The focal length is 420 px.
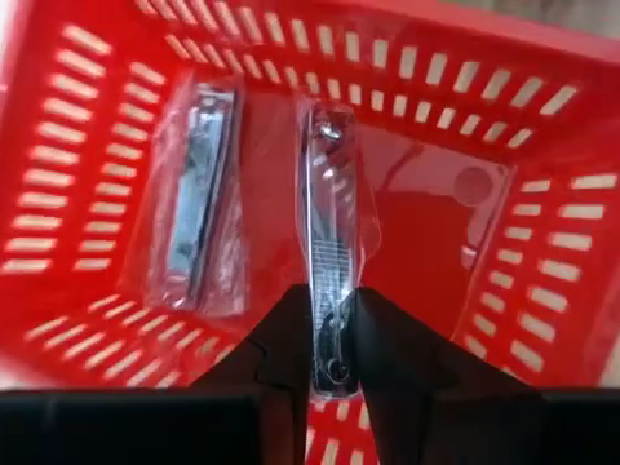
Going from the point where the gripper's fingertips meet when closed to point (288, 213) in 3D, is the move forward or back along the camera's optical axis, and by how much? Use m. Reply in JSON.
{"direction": "forward", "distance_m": 0.033}

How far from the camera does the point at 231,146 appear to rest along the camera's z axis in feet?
0.47

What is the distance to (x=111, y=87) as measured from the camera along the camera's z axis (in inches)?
5.16

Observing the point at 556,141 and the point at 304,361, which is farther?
the point at 556,141

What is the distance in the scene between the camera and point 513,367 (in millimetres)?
107

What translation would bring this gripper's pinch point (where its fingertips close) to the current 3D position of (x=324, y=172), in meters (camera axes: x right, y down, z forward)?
(-0.002, -0.036, 0.001)

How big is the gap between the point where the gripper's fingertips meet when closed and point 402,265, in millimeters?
37

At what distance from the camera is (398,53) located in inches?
3.98

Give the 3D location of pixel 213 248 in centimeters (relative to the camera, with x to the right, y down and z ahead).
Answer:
(-3.4, 0.6, 14.4)

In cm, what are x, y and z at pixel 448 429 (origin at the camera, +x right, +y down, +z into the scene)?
(1.8, 2.5, 5.4)

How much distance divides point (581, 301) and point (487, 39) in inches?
2.30

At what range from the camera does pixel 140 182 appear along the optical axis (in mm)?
149

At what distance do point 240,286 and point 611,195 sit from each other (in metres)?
0.11

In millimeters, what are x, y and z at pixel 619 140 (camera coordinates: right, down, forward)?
(66, -20, 91)

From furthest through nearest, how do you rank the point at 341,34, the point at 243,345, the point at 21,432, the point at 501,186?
the point at 501,186
the point at 341,34
the point at 243,345
the point at 21,432

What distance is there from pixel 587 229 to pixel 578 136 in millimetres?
24

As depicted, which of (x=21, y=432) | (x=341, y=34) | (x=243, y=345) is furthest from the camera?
(x=341, y=34)

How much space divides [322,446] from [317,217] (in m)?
0.06

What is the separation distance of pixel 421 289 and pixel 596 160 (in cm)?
6.0

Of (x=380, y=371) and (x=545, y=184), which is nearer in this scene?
(x=380, y=371)

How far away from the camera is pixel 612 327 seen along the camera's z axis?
0.08m

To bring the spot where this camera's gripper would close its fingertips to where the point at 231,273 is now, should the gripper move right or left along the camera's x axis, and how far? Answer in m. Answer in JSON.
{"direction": "left", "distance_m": 0.033}

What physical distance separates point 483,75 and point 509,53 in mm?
10

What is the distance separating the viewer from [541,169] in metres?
0.12

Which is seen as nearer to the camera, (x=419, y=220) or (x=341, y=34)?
(x=341, y=34)

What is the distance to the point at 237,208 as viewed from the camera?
0.473 feet

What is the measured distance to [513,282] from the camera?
4.65 inches
